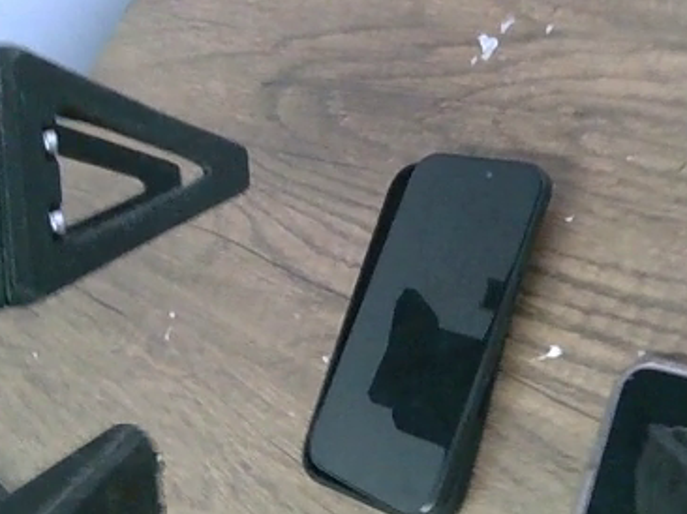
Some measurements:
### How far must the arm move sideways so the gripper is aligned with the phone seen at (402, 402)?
Right: 0.002 meters

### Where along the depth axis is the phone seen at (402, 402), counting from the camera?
0.294 meters

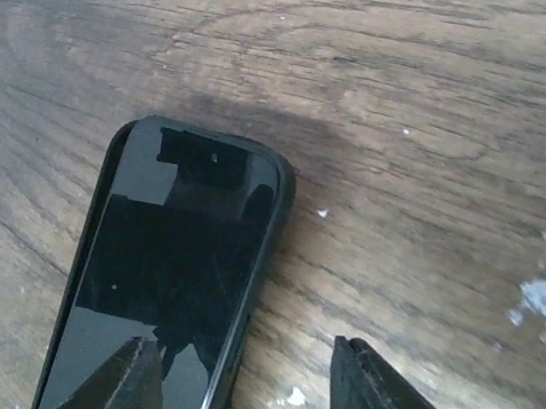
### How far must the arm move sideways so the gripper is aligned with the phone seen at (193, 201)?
Left: 0.016 meters

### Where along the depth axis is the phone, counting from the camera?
0.163 meters

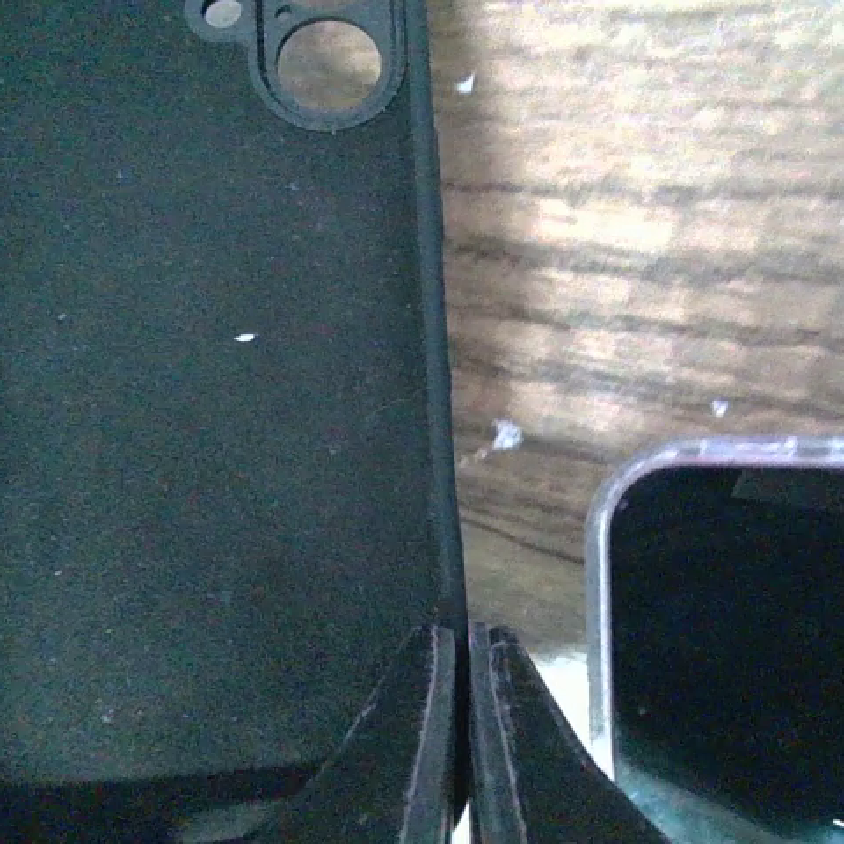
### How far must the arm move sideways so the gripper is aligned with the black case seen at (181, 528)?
Left: 0.043 meters

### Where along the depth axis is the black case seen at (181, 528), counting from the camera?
0.104 meters

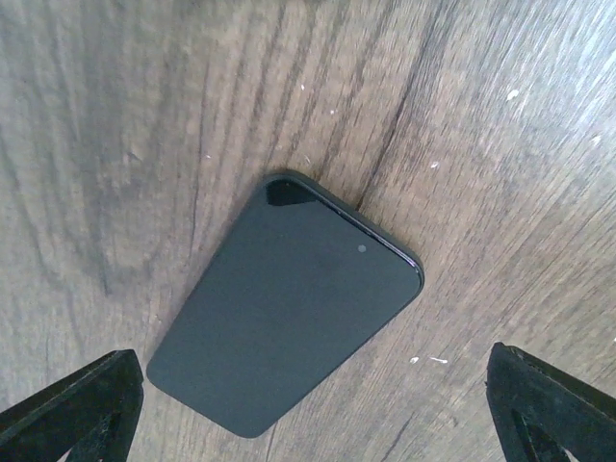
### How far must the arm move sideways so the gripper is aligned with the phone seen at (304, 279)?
Left: 0.003 meters

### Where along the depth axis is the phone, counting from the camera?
0.146 meters

